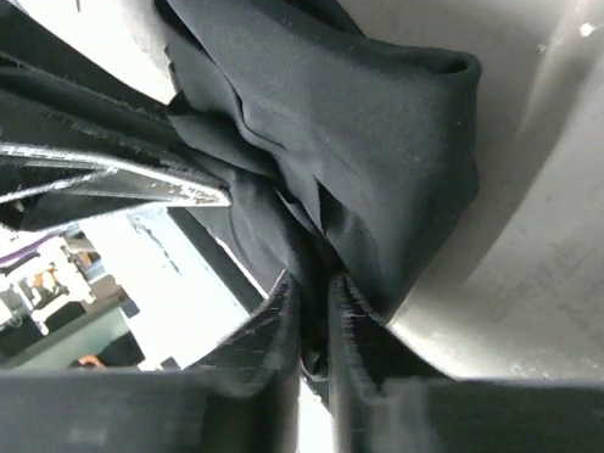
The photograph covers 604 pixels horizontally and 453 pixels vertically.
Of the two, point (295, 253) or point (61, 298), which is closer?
point (295, 253)

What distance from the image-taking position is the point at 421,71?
0.070 meters

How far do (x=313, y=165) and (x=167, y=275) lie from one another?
1.014ft

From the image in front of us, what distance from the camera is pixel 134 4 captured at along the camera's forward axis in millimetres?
175

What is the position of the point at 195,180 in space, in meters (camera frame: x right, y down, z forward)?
(-0.033, -0.014, 0.150)

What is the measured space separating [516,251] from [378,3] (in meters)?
0.053

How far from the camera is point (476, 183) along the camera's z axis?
0.277 feet

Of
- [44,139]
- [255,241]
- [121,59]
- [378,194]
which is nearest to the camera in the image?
[378,194]

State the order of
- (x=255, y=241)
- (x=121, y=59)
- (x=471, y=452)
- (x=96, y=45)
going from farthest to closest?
(x=96, y=45) > (x=121, y=59) > (x=255, y=241) > (x=471, y=452)

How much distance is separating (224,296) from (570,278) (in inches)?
9.31

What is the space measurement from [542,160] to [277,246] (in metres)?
0.079

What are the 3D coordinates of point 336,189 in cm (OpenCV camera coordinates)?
(0.8, -0.8, 10.6)

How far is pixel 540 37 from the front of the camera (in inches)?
2.52

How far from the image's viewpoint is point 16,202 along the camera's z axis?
16.7cm

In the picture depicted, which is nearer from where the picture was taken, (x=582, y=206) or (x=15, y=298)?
(x=582, y=206)

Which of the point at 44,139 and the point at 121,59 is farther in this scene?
the point at 121,59

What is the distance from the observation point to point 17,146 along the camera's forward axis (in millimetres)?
127

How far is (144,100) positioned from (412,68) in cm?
10.0

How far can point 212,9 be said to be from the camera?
93 millimetres

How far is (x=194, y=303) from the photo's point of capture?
0.376 meters

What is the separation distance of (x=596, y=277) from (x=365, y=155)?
4.5cm

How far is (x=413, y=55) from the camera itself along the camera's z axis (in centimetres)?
7.6

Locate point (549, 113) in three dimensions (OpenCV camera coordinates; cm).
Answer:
(3.7, -1.7, 6.9)
